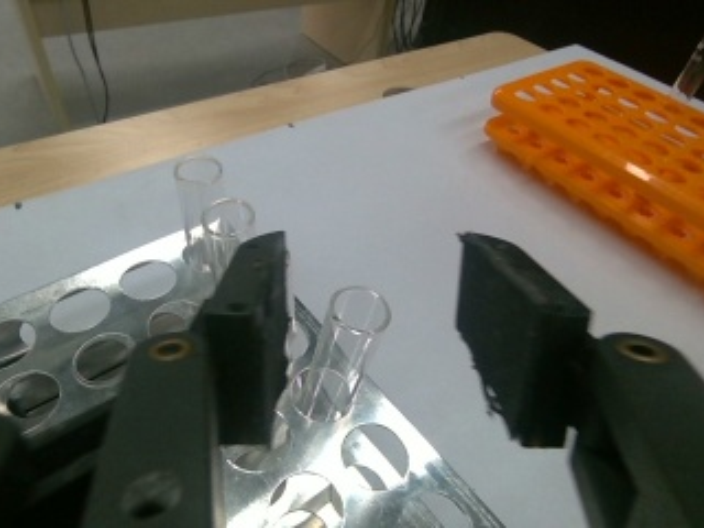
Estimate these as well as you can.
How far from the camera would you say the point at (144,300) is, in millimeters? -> 156 mm
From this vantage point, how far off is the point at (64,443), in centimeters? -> 6.4 cm
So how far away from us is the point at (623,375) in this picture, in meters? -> 0.066 m
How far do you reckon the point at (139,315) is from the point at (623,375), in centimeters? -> 13.6 cm
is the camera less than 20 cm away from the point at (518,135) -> no
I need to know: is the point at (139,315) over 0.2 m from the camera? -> no
